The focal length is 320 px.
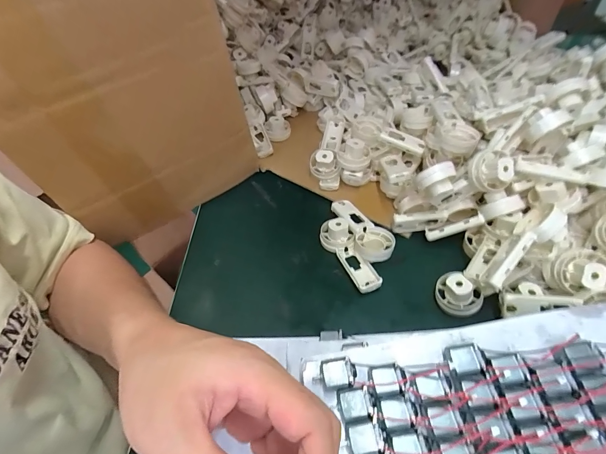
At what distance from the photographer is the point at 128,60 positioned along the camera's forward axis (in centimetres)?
26.6

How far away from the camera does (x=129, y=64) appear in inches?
10.56

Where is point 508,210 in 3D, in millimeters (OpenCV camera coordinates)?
(194, -15, 304)

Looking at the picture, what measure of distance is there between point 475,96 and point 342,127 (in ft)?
0.544

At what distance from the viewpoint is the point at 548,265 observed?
295 mm

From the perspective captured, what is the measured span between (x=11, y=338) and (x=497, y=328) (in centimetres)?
32.4

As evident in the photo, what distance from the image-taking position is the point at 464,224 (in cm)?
32.4

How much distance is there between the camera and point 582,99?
32.0cm

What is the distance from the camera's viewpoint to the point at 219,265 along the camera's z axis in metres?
0.355

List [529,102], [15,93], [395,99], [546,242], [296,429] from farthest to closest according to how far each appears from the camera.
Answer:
1. [395,99]
2. [529,102]
3. [546,242]
4. [15,93]
5. [296,429]

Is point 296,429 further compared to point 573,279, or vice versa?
point 573,279

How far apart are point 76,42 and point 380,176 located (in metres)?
0.320

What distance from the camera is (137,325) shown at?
0.190m

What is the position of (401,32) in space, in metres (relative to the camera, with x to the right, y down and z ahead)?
(0.186, -0.368, 0.609)

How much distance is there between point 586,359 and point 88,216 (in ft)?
1.412

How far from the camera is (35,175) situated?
0.288 metres

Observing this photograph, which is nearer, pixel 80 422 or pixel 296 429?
pixel 296 429

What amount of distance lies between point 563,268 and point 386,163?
19.6 centimetres

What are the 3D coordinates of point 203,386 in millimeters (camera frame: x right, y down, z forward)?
(-47, 76, 153)

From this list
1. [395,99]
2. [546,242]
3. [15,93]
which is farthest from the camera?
[395,99]

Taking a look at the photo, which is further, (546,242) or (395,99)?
(395,99)

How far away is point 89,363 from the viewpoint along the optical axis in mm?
304

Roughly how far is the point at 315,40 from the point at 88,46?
1.480 feet
